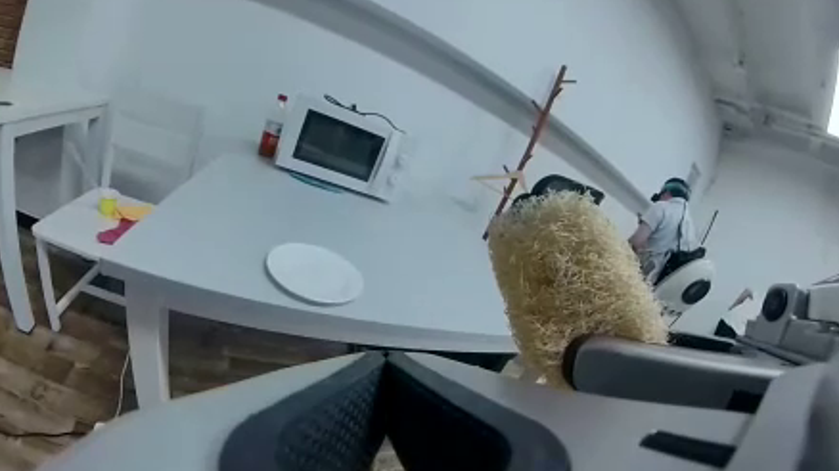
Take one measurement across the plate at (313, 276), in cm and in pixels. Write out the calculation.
Real size ≈ 15.5 cm
Edge pixels: (266, 255), (360, 293)
Size in pixels = √((360 - 266)² + (293 - 255)²) = 101 px
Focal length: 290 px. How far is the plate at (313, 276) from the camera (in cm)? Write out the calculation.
Depth = focal length × real size / size in pixels = 290 × 15.5 / 101 = 44.5 cm
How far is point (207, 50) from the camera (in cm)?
106.2
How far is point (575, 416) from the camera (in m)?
0.05
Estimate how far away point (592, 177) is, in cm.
190.3
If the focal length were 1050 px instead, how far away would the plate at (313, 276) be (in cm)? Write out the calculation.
Depth = focal length × real size / size in pixels = 1050 × 15.5 / 101 = 161.1 cm
